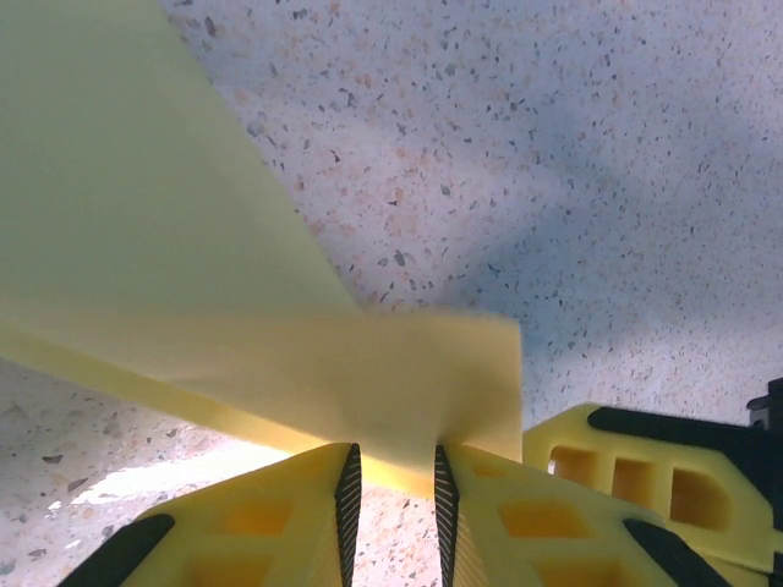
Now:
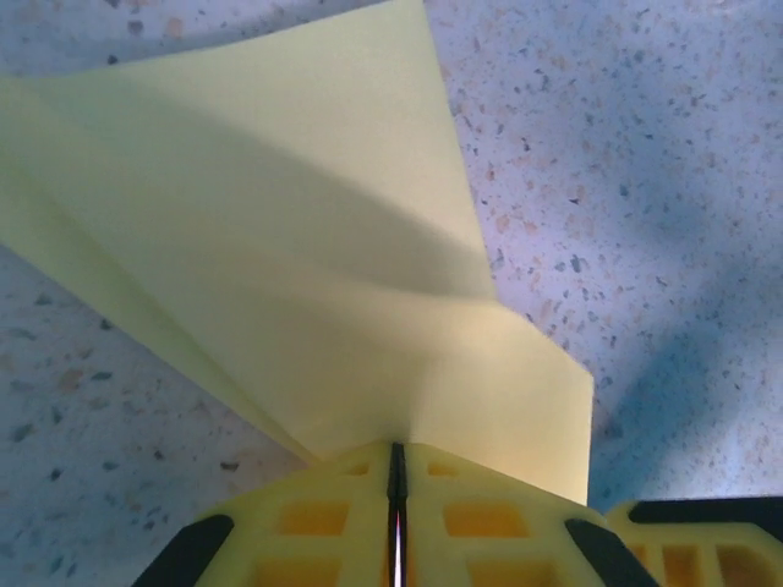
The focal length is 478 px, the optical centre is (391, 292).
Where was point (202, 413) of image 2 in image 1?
[17, 415]
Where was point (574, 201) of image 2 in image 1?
[393, 203]
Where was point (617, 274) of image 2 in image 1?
[445, 265]
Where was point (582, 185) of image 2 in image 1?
[400, 187]
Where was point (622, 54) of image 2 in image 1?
[432, 68]
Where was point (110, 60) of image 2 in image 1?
out of view
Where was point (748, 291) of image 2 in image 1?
[588, 271]
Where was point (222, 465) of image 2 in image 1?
[44, 459]
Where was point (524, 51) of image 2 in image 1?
[325, 73]
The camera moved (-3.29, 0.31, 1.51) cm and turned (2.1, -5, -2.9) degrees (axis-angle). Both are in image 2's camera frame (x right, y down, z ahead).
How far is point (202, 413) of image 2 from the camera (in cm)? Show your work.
Same point in image 1: (17, 415)
Lens distortion: small
Corrected for the turn = (17, 415) rotated by (-2.1, 5, 2.9) degrees = (71, 409)
Shift in x = 71 - 202 = -131 px
Pixels from centre = 71 - 391 = -320 px
Depth = (focal length * move right - pixels from centre * move ahead) / shift = (478 * (-3.29) - (-320) * 1.51) / (-131) = (-1572.62 - (-483.2)) / (-131) = -1089.42 / (-131) = 8.3 cm
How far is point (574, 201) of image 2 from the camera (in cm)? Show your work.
Same point in image 1: (393, 203)
Lens distortion: small
Corrected for the turn = (393, 203) rotated by (-2.1, 5, 2.9) degrees = (439, 222)
Shift in x = 439 - 574 = -135 px
Pixels from centre = 439 - 391 = 48 px
Depth = (focal length * move right - pixels from centre * move ahead) / shift = (478 * (-3.29) - 48 * 1.51) / (-135) = (-1572.62 - 72.48) / (-135) = -1645.1 / (-135) = 12.2 cm
